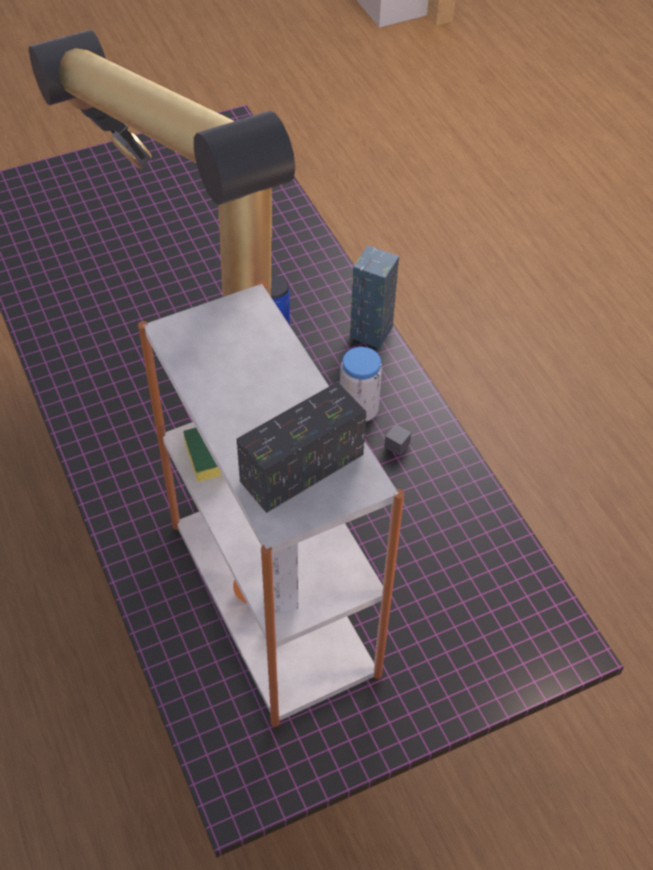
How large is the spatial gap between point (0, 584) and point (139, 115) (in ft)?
4.644

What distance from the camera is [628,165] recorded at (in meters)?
3.760

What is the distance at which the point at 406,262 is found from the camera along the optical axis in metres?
3.468

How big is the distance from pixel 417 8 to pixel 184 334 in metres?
2.975

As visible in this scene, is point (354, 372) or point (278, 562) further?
point (354, 372)

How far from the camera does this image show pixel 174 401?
7.562 ft

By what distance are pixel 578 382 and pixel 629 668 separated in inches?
34.33

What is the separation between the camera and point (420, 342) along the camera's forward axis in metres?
3.269

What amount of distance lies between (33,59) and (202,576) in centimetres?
96.6

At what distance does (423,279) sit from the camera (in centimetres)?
342.3

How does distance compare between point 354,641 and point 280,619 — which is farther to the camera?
point 354,641

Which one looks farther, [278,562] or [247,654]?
[247,654]

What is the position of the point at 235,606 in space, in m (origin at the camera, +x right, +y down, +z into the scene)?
(-0.160, 0.303, 2.004)

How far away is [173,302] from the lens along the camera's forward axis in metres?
2.473

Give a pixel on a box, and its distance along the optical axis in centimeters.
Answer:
(373, 296), 228.6 centimeters

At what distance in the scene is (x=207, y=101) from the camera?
393.2cm

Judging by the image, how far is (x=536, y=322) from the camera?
332.4cm

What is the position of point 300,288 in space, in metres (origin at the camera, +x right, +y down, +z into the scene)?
(-0.057, -0.324, 2.503)
